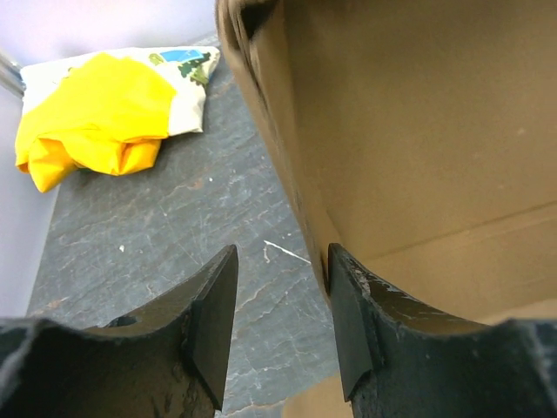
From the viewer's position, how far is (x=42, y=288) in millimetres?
452

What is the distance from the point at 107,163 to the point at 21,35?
0.32 metres

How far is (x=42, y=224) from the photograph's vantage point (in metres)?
0.54

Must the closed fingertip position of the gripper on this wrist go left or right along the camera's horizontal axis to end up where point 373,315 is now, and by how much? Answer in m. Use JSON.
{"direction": "right", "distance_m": 0.022}

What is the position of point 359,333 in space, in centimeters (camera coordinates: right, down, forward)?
(1.9, 3.1, 8.3)

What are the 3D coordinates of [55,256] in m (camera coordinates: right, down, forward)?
(-0.321, 0.067, 0.472)

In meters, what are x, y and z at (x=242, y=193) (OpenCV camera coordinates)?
(-0.048, -0.017, 0.398)

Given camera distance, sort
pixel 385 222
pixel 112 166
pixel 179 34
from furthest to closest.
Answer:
pixel 179 34
pixel 112 166
pixel 385 222

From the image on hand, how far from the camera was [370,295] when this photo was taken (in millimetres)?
89

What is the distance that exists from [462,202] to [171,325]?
0.740ft

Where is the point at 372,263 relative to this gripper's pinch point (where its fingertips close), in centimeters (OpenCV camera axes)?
(6.8, 2.1, 10.2)

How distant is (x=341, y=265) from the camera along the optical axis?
11.5cm

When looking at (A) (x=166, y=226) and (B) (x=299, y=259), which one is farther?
(A) (x=166, y=226)

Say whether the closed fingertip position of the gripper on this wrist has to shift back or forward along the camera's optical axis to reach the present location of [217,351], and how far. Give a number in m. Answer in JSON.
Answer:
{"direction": "back", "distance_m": 0.050}

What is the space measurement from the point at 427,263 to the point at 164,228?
0.30 meters

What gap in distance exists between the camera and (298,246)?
341 millimetres

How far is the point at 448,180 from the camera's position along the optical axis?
22.8cm

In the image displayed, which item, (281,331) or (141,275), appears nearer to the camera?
(281,331)

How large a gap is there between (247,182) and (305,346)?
0.640 feet

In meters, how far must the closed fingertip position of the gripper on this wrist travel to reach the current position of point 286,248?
0.20

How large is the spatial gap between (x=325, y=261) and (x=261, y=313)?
0.646 feet

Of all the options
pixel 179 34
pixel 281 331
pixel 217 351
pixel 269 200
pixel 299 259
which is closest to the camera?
pixel 217 351

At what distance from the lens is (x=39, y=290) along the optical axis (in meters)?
0.45

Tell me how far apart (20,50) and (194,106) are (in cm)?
34.2

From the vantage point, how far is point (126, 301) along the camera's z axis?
15.32 inches

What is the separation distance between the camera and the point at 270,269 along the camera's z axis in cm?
34.1

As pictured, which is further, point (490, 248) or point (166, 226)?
point (166, 226)
